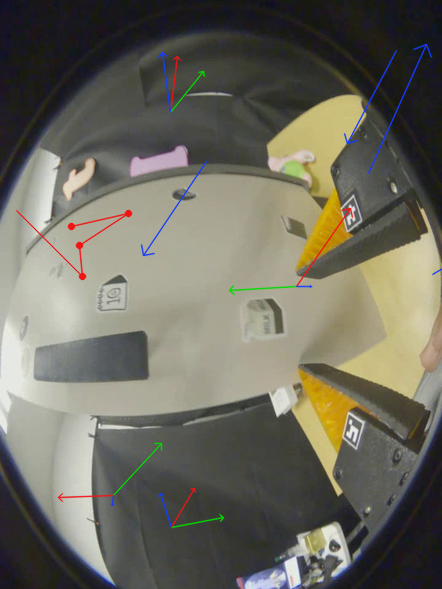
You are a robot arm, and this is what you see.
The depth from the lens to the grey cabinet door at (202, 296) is 18.1 centimeters.
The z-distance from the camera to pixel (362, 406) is 5.7 centimeters.
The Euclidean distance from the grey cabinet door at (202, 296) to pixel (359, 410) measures 16.3 centimeters.
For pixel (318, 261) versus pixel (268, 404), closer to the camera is pixel (318, 261).
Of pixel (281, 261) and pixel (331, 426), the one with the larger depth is pixel (281, 261).
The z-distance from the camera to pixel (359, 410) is 5.7 centimeters.
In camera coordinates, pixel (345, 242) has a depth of 8.1 centimeters.
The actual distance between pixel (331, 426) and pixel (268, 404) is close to 116.3 centimeters.
